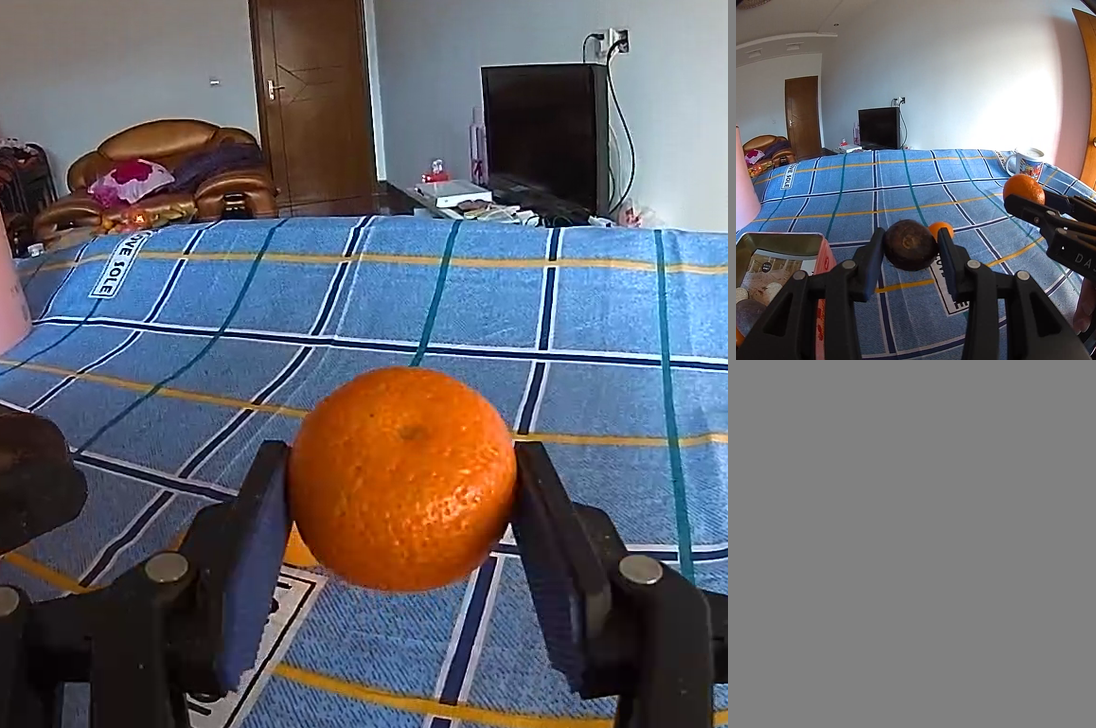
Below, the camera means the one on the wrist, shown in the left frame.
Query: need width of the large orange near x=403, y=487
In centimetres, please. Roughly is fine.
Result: 4 cm
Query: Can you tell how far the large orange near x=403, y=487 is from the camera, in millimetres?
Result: 97 mm
